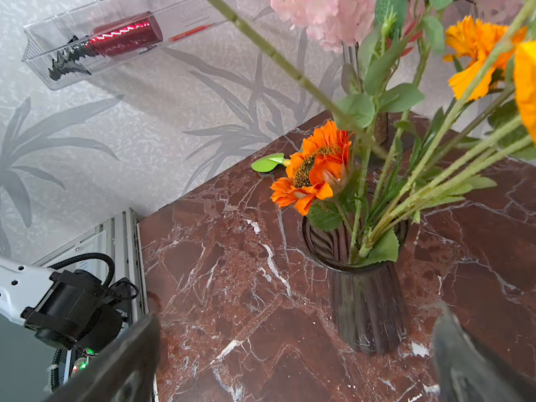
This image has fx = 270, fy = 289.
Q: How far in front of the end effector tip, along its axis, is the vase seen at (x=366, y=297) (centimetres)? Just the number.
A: 13.5
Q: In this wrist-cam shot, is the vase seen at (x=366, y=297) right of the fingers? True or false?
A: true
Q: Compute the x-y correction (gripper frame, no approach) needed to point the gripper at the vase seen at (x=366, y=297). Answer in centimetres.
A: right: 7.2, down: 14.6
